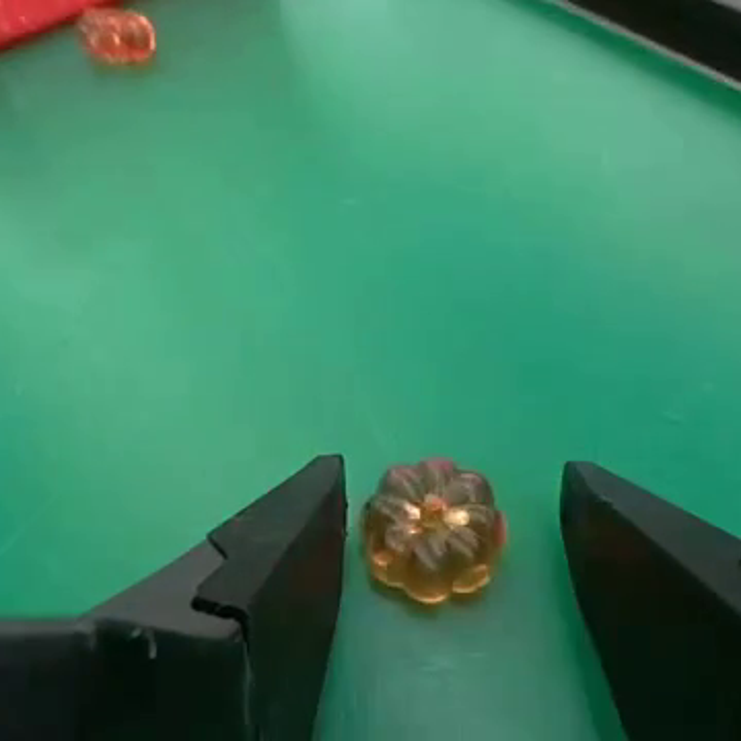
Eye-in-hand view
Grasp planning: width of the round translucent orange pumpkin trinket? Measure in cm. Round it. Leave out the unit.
2
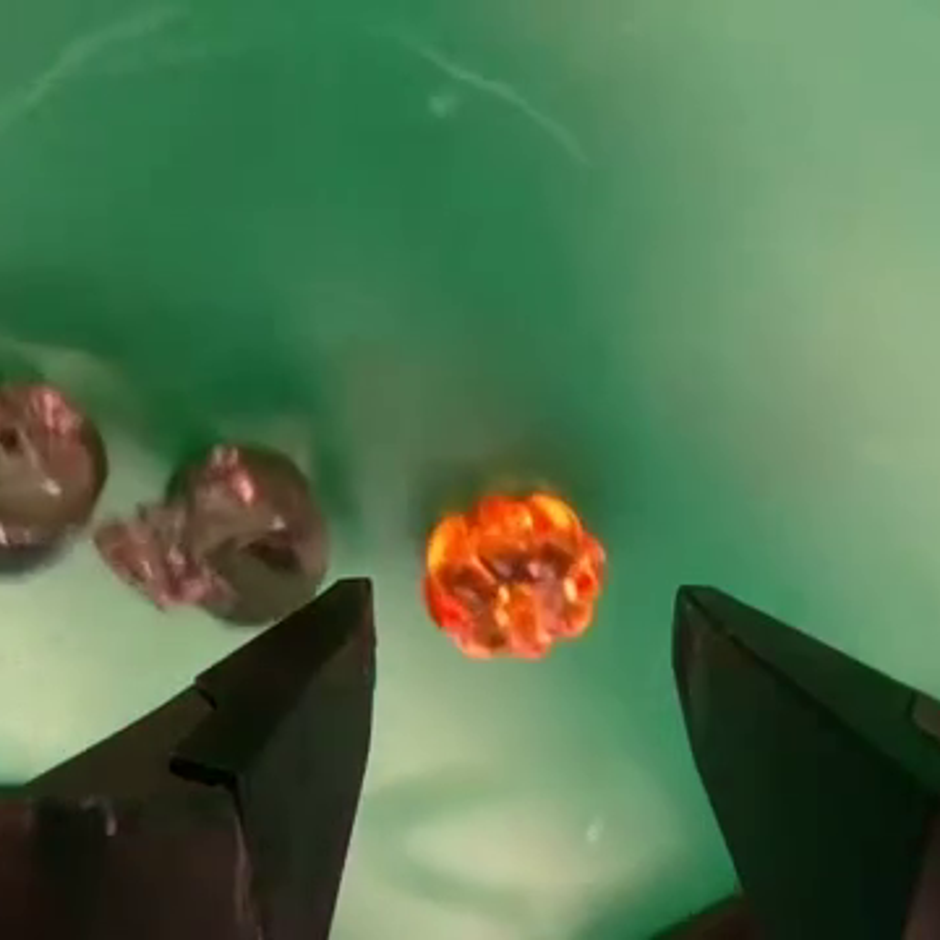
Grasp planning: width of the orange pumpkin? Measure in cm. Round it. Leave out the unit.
2
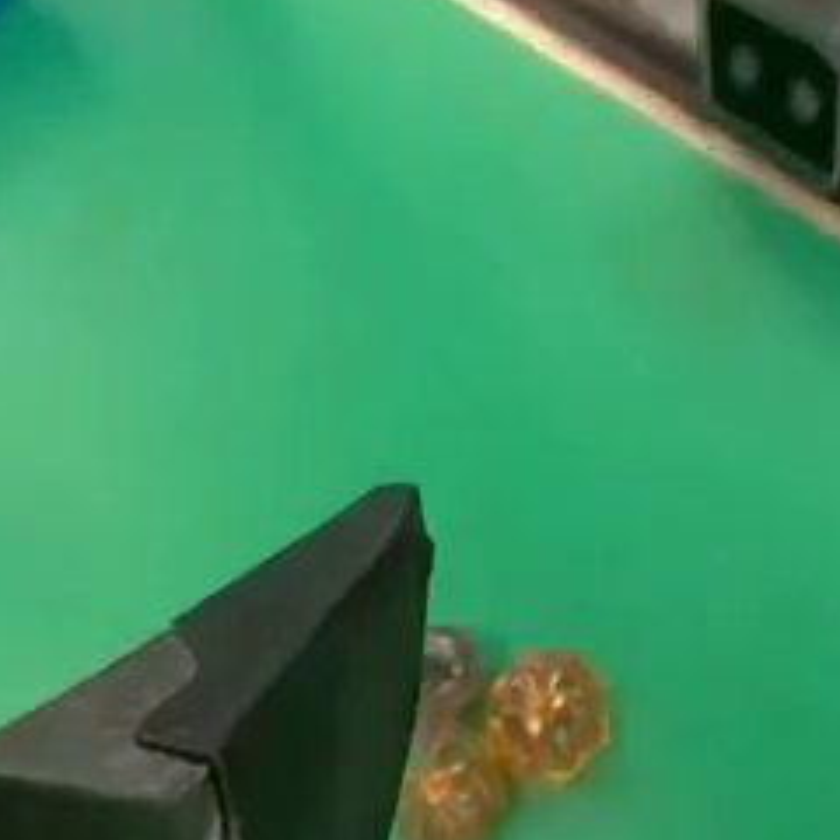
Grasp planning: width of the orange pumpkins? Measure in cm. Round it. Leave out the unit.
2
